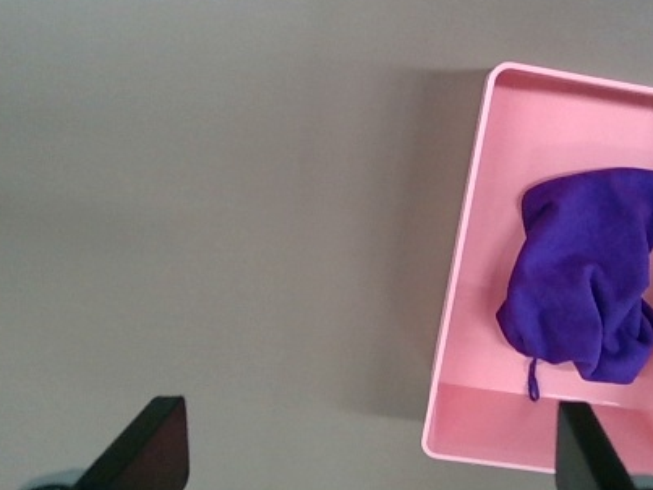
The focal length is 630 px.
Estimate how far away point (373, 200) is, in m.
0.560
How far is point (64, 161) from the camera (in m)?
0.551
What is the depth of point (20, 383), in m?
0.606
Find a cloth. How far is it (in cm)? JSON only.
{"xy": [576, 309], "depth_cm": 53.2}
